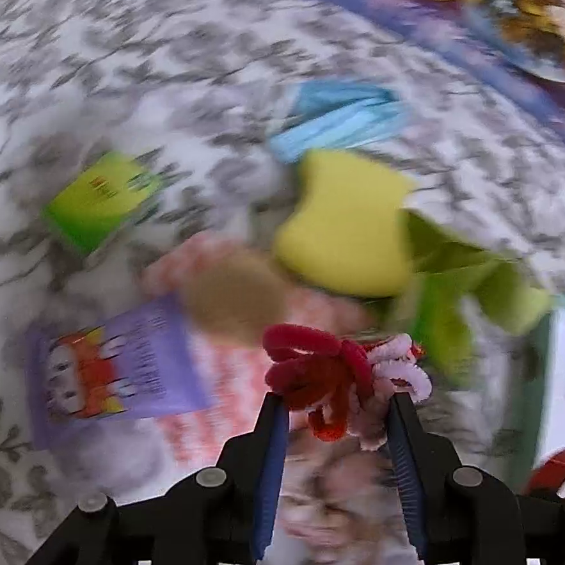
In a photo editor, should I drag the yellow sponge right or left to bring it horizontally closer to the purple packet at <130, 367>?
Left
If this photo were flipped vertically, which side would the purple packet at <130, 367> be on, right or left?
Left
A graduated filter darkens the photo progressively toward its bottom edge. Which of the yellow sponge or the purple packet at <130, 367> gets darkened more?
The purple packet
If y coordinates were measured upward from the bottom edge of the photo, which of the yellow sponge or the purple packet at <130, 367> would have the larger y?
The yellow sponge
